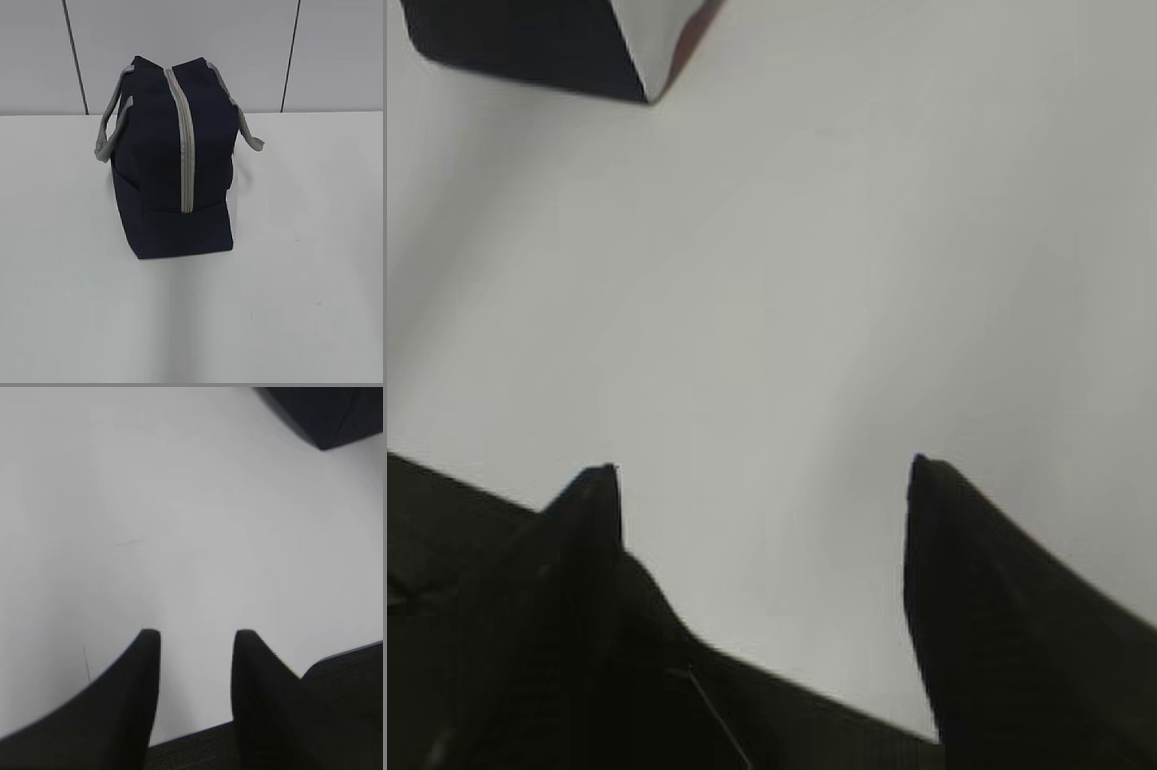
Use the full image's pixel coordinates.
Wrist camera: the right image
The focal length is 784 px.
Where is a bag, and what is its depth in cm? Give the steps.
Pixel: (541, 42)
Opposite edges: (417, 52), (694, 52)
Span in the image = 694 - 417 = 277 px
Actual span ≈ 14.6 cm
Distance from the camera = focal length · actual span / span in the image = 784 · 14.6 / 277 = 41.3 cm
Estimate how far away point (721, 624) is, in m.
0.344
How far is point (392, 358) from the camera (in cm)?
39.7
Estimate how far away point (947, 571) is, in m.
0.099
